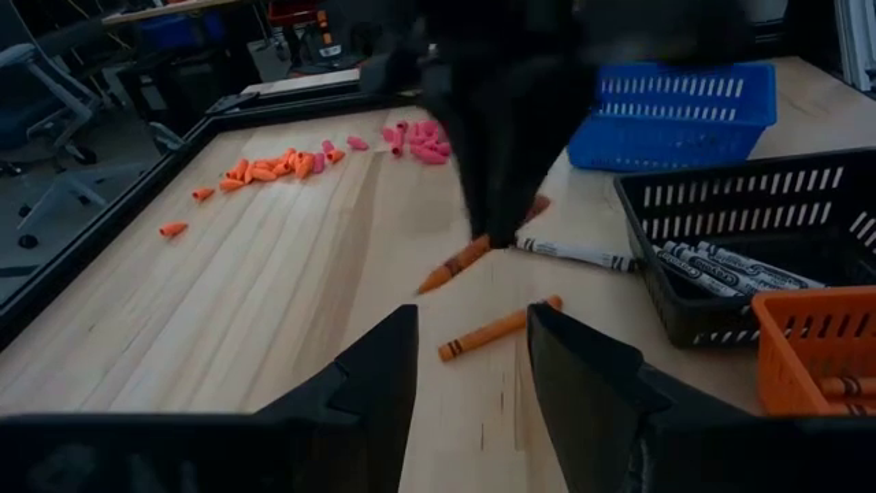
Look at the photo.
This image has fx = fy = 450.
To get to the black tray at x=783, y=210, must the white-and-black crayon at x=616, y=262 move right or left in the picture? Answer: right
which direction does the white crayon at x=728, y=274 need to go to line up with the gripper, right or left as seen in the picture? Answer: left
